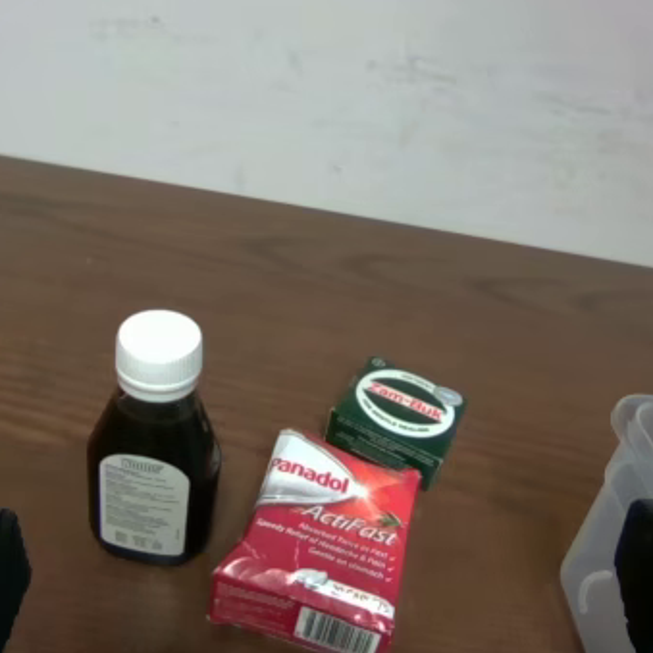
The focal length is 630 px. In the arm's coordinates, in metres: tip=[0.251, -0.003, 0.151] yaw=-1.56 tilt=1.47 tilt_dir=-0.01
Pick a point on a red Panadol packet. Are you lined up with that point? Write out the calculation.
Red Panadol packet: pixel (309, 574)
Going straight down, the gripper lands: below the image
Offset right in the image ≈ 0.026 m
Offset up in the image ≈ 0.086 m
Image right, in the arm's axes = (cos(yaw), sin(yaw)) = (cos(-1.56), sin(-1.56)) = (0.011, -1.000)
Image up, in the arm's axes = (-sin(yaw), cos(yaw)) = (1.000, 0.011)
Move = offset right × image right + offset up × image up = 0.026 × (0.011, -1.000) + 0.086 × (1.000, 0.011) = (0.086, -0.025) m
Goal = tip + move = (0.251, -0.003) + (0.086, -0.025) = (0.337, -0.028) m
Distance to move = √(0.086² + (-0.025)²) = 0.090 m
Lined up (within 0.02 m)? 0.090 ≥ 0.02, so no
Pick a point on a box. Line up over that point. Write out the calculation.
Box: pixel (393, 418)
Going straight down, the gripper lands: below the image
Offset right in the image ≈ 0.072 m
Offset up in the image ≈ 0.189 m
Image right, in the arm's axes = (cos(yaw), sin(yaw)) = (cos(-1.56), sin(-1.56)) = (0.011, -1.000)
Image up, in the arm's axes = (-sin(yaw), cos(yaw)) = (1.000, 0.011)
Move = offset right × image right + offset up × image up = 0.072 × (0.011, -1.000) + 0.189 × (1.000, 0.011) = (0.190, -0.070) m
Goal = tip + move = (0.251, -0.003) + (0.190, -0.070) = (0.441, -0.073) m
Distance to move = √(0.190² + (-0.070)²) = 0.202 m
Lined up to begin with (within 0.02 m)? 0.202 ≥ 0.02, so no
